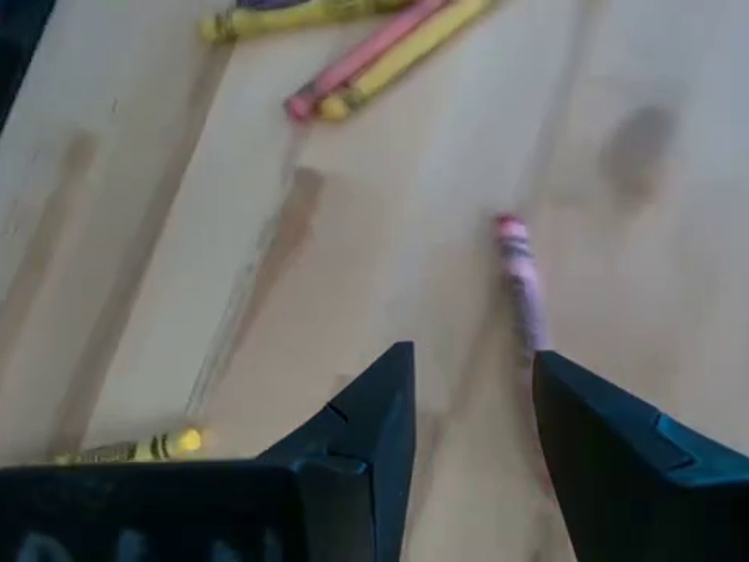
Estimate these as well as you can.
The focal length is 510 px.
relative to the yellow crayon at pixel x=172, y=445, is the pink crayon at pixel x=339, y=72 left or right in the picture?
Right.
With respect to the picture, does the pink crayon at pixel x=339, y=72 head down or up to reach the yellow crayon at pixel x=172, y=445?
Down.
